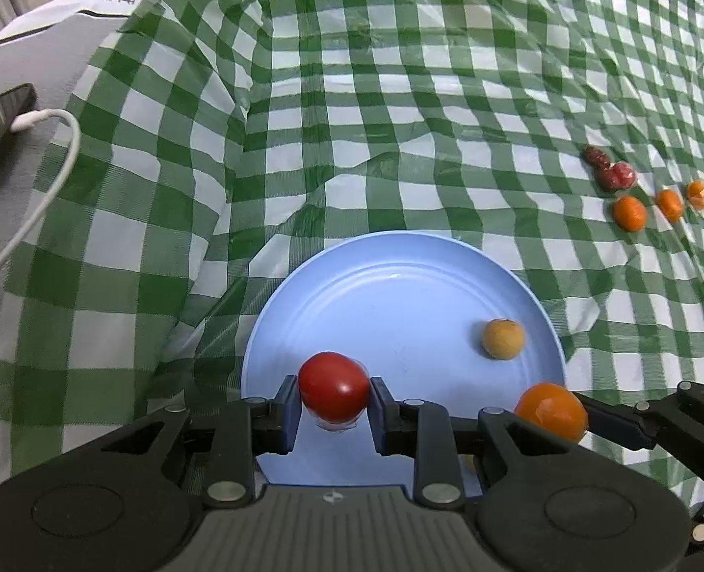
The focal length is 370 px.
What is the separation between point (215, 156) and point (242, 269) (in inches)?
3.87

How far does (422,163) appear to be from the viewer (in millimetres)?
303

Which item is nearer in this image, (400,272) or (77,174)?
(77,174)

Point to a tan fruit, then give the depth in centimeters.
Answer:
(503,338), 21.3 centimeters

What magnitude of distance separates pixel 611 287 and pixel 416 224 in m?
0.181

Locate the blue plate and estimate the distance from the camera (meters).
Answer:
(396,273), 0.244 meters

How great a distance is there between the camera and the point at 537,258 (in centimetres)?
26.8

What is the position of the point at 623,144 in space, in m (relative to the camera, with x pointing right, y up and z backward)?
(0.343, 0.179, -0.340)

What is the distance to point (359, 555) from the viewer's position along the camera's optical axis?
0.044m

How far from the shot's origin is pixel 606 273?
26.3cm

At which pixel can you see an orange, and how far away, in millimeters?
(553, 411), 150 millimeters

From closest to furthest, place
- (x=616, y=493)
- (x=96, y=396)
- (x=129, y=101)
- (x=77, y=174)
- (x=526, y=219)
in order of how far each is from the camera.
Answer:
(x=616, y=493) → (x=96, y=396) → (x=77, y=174) → (x=129, y=101) → (x=526, y=219)

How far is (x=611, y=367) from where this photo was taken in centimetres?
22.5

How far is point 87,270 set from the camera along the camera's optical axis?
0.492 ft

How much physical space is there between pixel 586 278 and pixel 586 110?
0.856ft

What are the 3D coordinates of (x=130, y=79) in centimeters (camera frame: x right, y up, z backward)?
(-15.8, 15.2, -19.8)

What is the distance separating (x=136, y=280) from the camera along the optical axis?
16.7 centimetres

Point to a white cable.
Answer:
(76, 144)

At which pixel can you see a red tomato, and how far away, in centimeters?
[333, 386], 13.6 centimeters

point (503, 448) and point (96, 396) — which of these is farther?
point (96, 396)

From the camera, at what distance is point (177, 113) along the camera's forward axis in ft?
0.772

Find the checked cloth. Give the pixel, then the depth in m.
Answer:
(347,117), 0.331 m

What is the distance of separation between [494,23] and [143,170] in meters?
0.426
